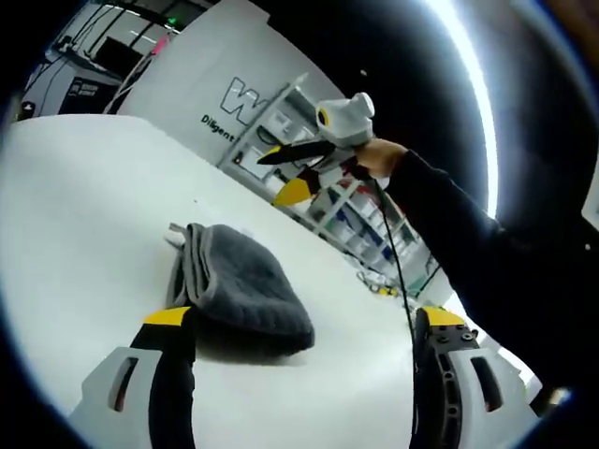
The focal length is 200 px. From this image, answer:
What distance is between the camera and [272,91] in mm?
2263

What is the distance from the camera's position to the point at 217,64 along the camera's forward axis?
5.736 ft

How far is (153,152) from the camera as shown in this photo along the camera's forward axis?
1.498 ft

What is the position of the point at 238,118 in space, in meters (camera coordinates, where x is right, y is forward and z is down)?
(-0.857, 2.267, -1.393)

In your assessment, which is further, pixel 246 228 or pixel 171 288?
pixel 246 228

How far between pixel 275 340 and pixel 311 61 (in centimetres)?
324.2

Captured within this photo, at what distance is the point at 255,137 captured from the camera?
246.3 centimetres

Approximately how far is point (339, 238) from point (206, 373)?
3187 mm

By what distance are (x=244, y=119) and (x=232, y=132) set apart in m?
0.240

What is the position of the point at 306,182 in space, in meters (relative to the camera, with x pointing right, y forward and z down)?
(0.005, 0.263, -0.055)

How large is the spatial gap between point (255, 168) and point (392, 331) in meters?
2.236

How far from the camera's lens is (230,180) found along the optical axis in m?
0.940

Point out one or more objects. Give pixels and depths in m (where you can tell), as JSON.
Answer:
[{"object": "folded grey towel", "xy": [239, 285], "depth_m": 0.192}, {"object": "white table", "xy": [84, 215]}]

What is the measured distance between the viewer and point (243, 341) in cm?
19.3

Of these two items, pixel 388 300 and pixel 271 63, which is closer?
pixel 388 300

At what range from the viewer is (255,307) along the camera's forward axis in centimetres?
17.1

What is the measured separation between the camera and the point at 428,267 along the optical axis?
175.6cm

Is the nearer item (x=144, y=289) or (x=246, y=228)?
(x=144, y=289)
